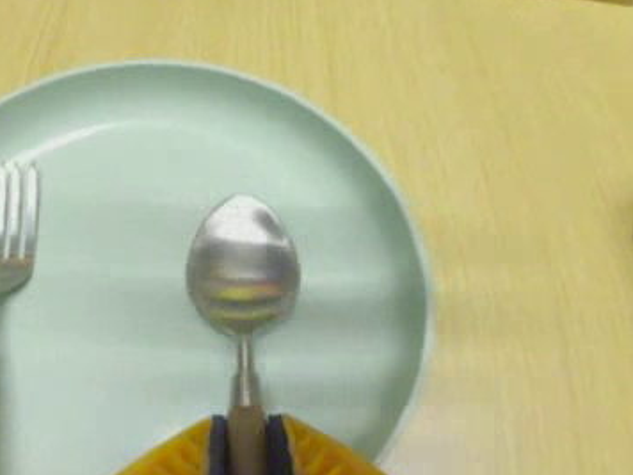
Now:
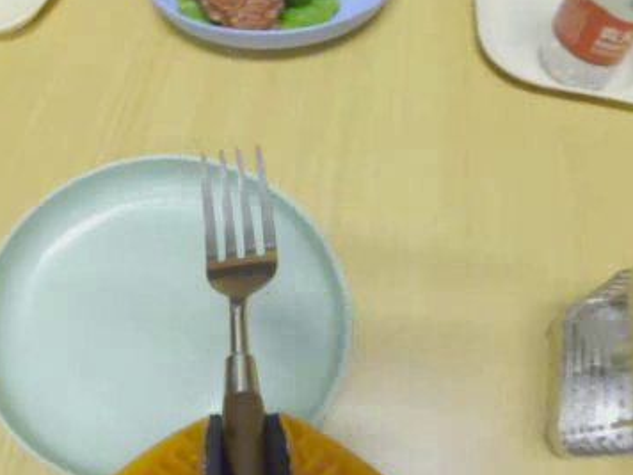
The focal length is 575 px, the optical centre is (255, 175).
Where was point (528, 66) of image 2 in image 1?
out of view
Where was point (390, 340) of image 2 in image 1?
[462, 273]
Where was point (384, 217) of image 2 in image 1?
[405, 124]
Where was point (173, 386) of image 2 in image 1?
[174, 388]
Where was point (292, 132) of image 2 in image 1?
[261, 41]
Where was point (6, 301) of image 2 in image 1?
out of view
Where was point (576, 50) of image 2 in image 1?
out of view
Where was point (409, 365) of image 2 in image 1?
[497, 301]
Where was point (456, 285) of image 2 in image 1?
[517, 194]
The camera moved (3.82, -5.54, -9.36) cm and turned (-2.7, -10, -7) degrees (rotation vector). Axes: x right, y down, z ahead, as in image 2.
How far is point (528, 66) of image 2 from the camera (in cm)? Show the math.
Match in image 1: out of view, so can't triangulate
Estimated depth ≈ 37.5 cm
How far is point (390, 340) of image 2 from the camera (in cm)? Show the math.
Match in image 1: (462, 273)
Lens distortion: too large to triangulate
Estimated depth ≈ 28.8 cm
